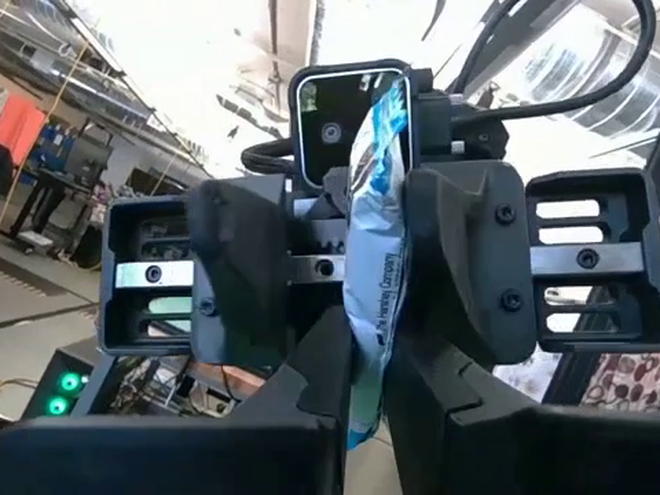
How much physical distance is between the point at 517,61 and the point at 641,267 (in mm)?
2564

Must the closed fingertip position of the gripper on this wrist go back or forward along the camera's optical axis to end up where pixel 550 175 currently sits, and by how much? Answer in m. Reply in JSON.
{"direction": "forward", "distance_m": 0.034}

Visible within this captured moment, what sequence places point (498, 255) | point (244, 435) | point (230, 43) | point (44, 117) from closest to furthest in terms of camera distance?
point (244, 435)
point (498, 255)
point (230, 43)
point (44, 117)

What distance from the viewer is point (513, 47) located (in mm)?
2174

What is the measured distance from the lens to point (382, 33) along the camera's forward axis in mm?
3071

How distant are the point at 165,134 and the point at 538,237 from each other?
5559 mm

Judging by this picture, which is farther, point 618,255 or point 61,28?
point 61,28

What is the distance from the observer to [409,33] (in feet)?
9.582

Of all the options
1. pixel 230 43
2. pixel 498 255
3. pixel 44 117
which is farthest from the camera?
pixel 44 117

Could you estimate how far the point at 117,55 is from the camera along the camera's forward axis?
4.732 m

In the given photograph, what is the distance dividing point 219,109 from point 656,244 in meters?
5.150

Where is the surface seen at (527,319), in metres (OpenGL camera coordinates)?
(0.056, -0.021, -0.127)

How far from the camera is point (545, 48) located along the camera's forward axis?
2.201 metres

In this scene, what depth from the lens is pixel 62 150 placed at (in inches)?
192.50

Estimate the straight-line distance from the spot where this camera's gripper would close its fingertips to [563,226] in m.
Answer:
0.085

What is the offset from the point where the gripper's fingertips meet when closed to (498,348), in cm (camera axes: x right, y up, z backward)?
(3.8, -0.8, -1.6)

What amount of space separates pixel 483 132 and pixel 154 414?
2.610 meters

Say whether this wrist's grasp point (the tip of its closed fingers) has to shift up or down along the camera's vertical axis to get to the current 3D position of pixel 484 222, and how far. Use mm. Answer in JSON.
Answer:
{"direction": "up", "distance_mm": 28}

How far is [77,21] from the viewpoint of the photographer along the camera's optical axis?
4.402 m

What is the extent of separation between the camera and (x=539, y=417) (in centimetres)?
3.8

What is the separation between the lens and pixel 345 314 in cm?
9.9

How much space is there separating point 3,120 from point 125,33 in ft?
5.270

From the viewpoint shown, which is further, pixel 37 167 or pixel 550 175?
pixel 37 167

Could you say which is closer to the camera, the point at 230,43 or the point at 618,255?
the point at 618,255

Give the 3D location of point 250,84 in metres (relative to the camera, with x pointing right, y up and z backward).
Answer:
(-0.807, 1.660, -4.537)

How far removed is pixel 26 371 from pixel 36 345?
0.427 metres

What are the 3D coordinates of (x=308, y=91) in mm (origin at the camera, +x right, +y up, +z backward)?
(-8, 60, -173)
